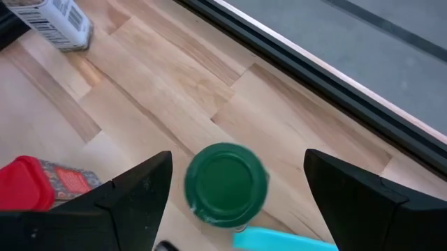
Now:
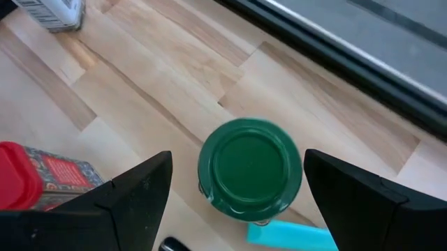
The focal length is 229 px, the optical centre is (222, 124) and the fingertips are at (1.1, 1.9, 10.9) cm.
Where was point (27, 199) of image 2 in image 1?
[42, 206]
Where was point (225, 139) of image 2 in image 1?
[209, 158]
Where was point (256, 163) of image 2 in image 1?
[232, 181]
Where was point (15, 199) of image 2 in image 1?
[31, 206]
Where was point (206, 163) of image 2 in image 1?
[192, 178]
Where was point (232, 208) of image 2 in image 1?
[210, 217]
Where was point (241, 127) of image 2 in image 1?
[222, 150]
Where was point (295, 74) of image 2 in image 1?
[280, 94]
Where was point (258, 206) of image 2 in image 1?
[231, 216]
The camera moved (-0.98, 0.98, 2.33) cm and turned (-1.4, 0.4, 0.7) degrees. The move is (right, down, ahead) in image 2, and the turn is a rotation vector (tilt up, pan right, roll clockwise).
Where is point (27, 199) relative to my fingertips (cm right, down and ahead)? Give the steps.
Same point in image 1: (42, 206)
Lens distortion: small
Without the rotation = (42, 206) rotated by (1.4, -0.4, -0.7) degrees = (42, 202)
Disparity in x = 42 - 27 = 15 px
Pixels from centre = 42 - 222 = -180 px
Depth = (focal length × move right - pixels from centre × move ahead) / disparity = (229 × (-0.98) - (-180) × 2.33) / 15 = (-224.42 - (-419.4)) / 15 = 194.98 / 15 = 13.0 cm
Right of the camera = (x - centre x) × depth / focal length = (27 - 222) × 13.0 / 229 = -11.1 cm
Down from the camera = (y - centre y) × depth / focal length = (199 - 124) × 13.0 / 229 = 4.3 cm
Offset = (right, down, depth) - fingertips = (-11.1, 4.3, 13.0) - (1.1, 1.9, 10.9) = (-12.2, 2.4, 2.1) cm
Would closing now pinch that exact spot? no
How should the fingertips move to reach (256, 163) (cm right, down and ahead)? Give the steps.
Same point in image 1: (232, 181)
Lens distortion: small
Without the rotation = (232, 181) rotated by (1.4, -0.4, -0.7) degrees = (231, 175)
Disparity in x = 231 - 256 = -25 px
Pixels from centre = 231 - 222 = 9 px
Depth = (focal length × move right - pixels from centre × move ahead) / disparity = (229 × (-0.98) - 9 × 2.33) / (-25) = (-224.42 - 20.97) / (-25) = -245.39 / (-25) = 9.8 cm
Right of the camera = (x - centre x) × depth / focal length = (256 - 222) × 9.8 / 229 = 1.5 cm
Down from the camera = (y - centre y) × depth / focal length = (163 - 124) × 9.8 / 229 = 1.7 cm
Offset = (right, down, depth) - fingertips = (1.5, 1.7, 9.8) - (1.1, 1.9, 10.9) = (0.4, -0.2, -1.1) cm
Would closing now pinch that exact spot? yes
